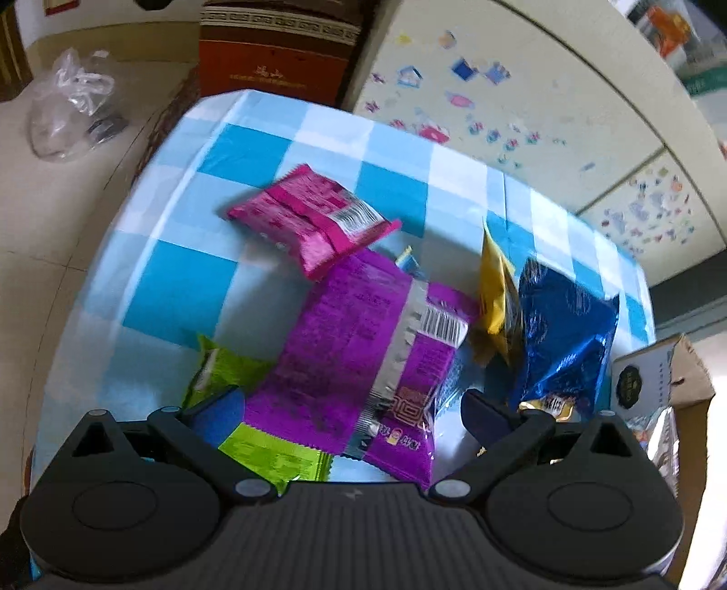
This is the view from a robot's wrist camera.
Query: Pixel (282, 458): less than 7 cm from camera? True or false?
Result: False
Query: Is the camera more than 30 cm away from pixel (483, 332)? True or false?
Result: False
Query: How far apart, point to point, are pixel (449, 173) and pixel (415, 50)?
Result: 10.6 cm
Query: What is the distance between pixel (483, 332) and pixel (282, 458), measured point to point?
Result: 13.0 cm
Query: Quick one: depth of pixel (415, 50)?
Result: 18.4 cm
Query: Is it more than 32 cm from the camera to pixel (307, 222)? True or false?
Result: False
Query: Q: distance between pixel (420, 68) and pixel (307, 222)?
Result: 15.3 cm
